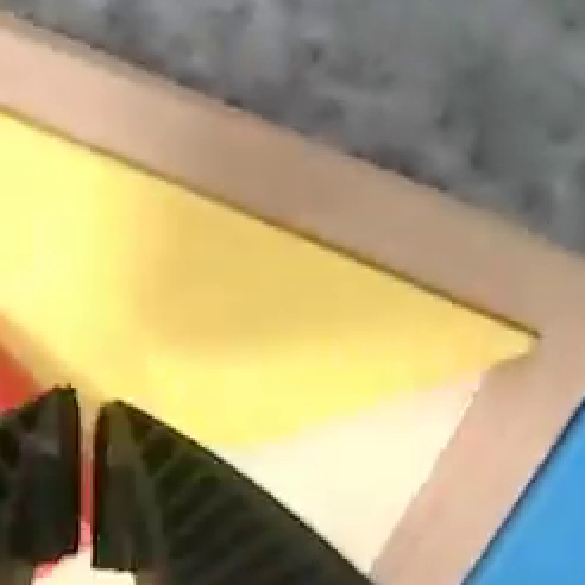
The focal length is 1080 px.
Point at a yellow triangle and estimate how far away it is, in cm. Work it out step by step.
Pixel: (129, 288)
Edges: (98, 397), (185, 189)
Size in pixels = √((185 - 98)² + (397 - 189)²) = 225 px
Real size ≈ 3.1 cm
Distance from the camera = focal length × real size / size in pixels = 1080 × 3.1 / 225 = 14.9 cm
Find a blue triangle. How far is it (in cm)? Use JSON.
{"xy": [562, 562], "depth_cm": 15.2}
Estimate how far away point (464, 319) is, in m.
0.137
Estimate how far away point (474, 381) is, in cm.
14.7
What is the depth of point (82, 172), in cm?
13.3
